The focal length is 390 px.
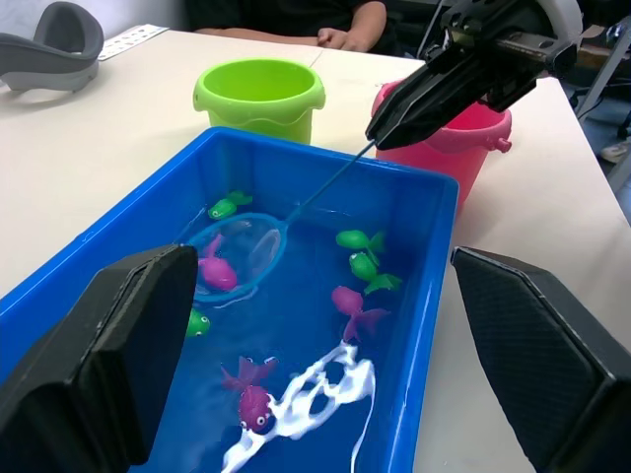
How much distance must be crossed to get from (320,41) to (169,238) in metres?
0.676

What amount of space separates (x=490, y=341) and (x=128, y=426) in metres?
0.070

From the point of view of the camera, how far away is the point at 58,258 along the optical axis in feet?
0.629

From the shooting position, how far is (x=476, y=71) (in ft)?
0.644

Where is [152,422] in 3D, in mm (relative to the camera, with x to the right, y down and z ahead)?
(-29, 32, 67)

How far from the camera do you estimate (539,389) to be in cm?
6.5

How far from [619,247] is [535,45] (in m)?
0.239

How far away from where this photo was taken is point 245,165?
0.299 meters

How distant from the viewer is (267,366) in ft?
0.694

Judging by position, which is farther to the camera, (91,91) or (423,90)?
(91,91)

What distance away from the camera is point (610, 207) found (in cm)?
36.3

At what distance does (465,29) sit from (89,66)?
1.807 ft

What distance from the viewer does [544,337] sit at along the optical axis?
6.4 cm

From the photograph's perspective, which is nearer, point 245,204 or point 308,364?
point 308,364

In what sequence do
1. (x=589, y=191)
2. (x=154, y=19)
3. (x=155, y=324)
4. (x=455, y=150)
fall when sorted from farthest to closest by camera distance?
1. (x=154, y=19)
2. (x=589, y=191)
3. (x=455, y=150)
4. (x=155, y=324)

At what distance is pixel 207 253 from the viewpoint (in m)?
0.277

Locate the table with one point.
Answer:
(108, 139)

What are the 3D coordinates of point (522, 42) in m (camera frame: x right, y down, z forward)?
(0.095, -0.090, 0.175)
